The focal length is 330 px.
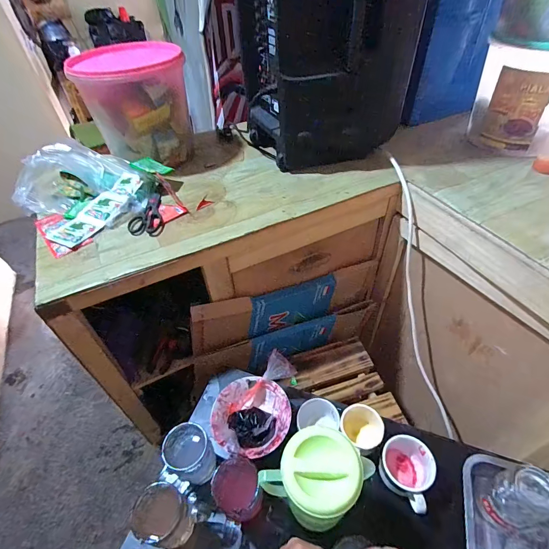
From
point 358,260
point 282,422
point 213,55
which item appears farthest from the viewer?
point 213,55

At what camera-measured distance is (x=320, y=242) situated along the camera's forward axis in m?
0.79

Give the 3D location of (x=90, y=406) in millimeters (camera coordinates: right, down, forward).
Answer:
(-873, 627, 1566)

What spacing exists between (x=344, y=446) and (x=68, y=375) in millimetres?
1720

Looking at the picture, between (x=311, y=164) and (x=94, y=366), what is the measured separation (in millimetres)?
677

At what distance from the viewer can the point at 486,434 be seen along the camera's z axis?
800mm

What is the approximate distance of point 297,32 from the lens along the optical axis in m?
0.65

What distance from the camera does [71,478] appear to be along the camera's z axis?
1379 millimetres

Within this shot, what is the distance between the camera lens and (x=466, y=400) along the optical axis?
84.0 cm

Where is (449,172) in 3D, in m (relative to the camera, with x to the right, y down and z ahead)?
(0.423, -0.247, 0.799)

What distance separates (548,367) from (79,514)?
1653 mm

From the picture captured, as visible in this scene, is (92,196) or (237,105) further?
(237,105)

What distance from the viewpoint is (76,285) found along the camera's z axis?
1.915 ft

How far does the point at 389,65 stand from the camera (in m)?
0.69

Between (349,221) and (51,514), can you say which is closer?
(349,221)

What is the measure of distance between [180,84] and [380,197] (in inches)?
21.56

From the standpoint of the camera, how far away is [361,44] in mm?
648

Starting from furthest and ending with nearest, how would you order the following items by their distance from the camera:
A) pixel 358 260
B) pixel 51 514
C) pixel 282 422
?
1. pixel 51 514
2. pixel 358 260
3. pixel 282 422

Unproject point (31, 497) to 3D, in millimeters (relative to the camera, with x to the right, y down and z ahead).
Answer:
(-1002, 919, 1358)

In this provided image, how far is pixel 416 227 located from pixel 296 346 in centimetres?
43.6

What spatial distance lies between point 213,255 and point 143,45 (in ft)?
1.95

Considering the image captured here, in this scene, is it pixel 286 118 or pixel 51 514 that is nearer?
pixel 286 118

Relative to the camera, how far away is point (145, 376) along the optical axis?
0.83 metres
